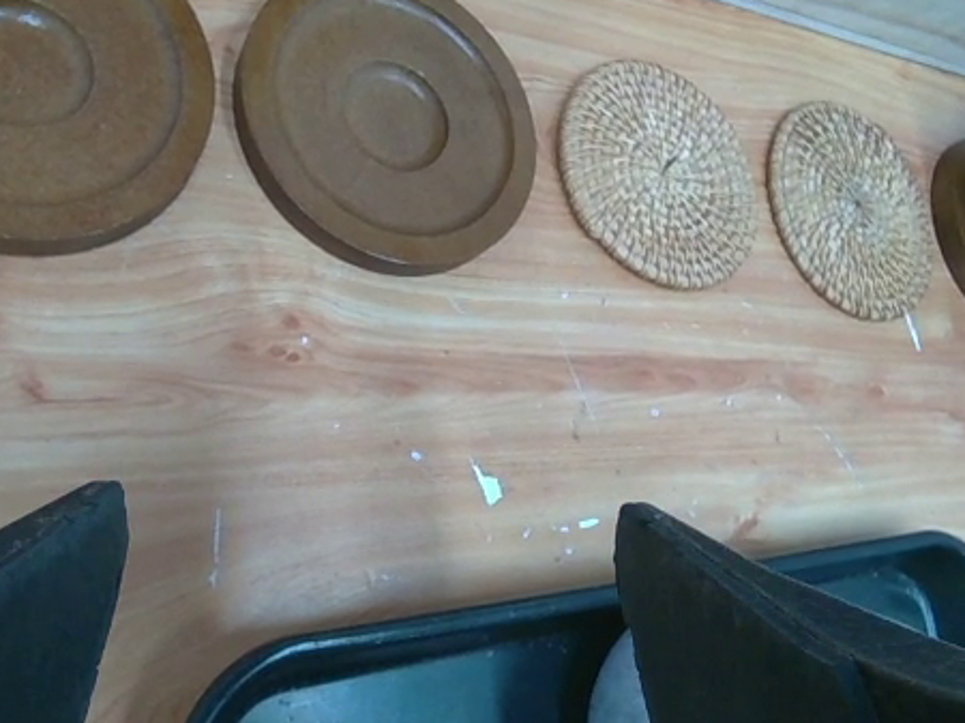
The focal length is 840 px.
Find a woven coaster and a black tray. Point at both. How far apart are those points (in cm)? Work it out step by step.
Woven coaster: at (650, 155), depth ≈ 33.3 cm
Black tray: at (459, 702), depth ≈ 25.6 cm
Difference in the image plane ≈ 20.9 cm
Depth difference = 33.3 - 25.6 = 7.7 cm
Distance = √(difference in the image plane² + depth difference²) = √(20.9² + 7.7²) = 22.3 cm
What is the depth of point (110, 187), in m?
0.23
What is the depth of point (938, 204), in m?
0.41
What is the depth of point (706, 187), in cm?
34.1
